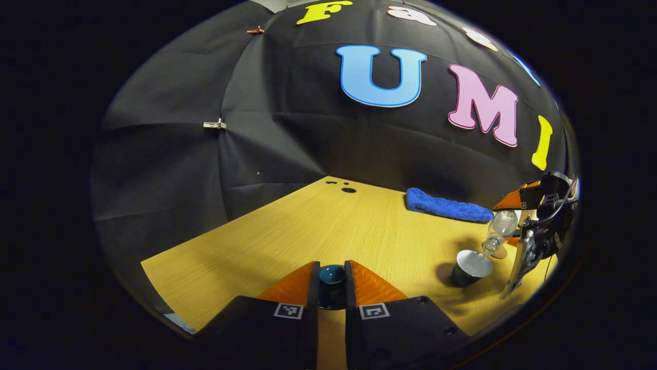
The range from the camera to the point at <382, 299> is 7.3 centimetres.
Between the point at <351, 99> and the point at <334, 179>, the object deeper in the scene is the point at <334, 179>.
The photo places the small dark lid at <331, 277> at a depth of 11.4 centimetres.
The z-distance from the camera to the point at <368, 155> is 59.9 centimetres.
